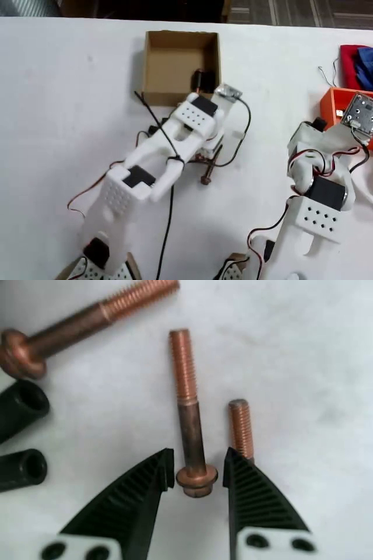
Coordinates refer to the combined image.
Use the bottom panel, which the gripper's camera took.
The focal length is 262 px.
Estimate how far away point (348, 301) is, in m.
0.11
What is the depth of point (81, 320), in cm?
10.7
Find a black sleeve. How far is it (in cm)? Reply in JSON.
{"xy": [20, 405], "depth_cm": 11.4}
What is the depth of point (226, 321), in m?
0.12
